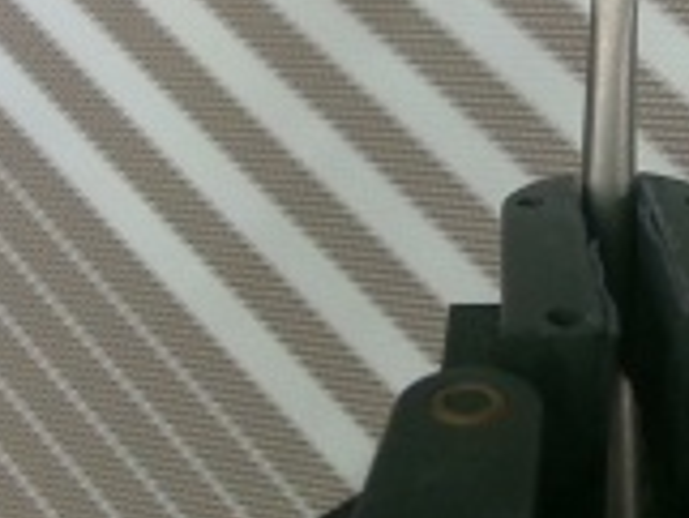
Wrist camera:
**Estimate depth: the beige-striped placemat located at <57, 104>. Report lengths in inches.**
10.0

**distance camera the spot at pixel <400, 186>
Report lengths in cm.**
21.4

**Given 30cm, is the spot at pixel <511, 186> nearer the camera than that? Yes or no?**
yes

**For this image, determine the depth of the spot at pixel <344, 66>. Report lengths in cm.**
22.0

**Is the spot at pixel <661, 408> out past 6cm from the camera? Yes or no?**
yes

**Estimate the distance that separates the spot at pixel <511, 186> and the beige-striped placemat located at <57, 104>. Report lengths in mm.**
122

